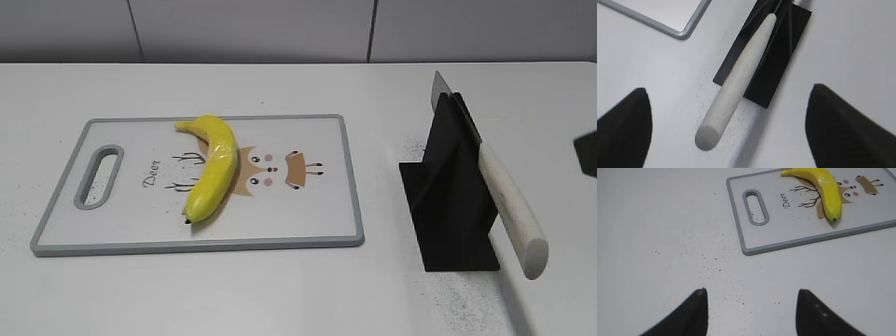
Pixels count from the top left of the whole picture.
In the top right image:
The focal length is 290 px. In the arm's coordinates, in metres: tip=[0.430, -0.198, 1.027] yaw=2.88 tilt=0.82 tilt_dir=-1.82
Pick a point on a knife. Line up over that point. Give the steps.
Knife: pixel (741, 72)
Spot straight below the gripper: (732, 150)
Gap right in the picture ≈ 0.008 m
Gap up in the picture ≈ 0.050 m
Picture right, in the arm's axes = (cos(yaw), sin(yaw)) = (cos(2.88), sin(2.88)) = (-0.966, 0.259)
Picture up, in the arm's axes = (-sin(yaw), cos(yaw)) = (-0.259, -0.966)
Move = gap right · picture right + gap up · picture up = 0.008 · (-0.966, 0.259) + 0.050 · (-0.259, -0.966) = (-0.021, -0.046) m
New position = tip + move = (0.430, -0.198) + (-0.021, -0.046) = (0.409, -0.244) m
Distance to move = √((-0.021)² + (-0.046)²) = 0.051 m
Already lined up (within 0.02 m)? 0.051 ≥ 0.02, so no
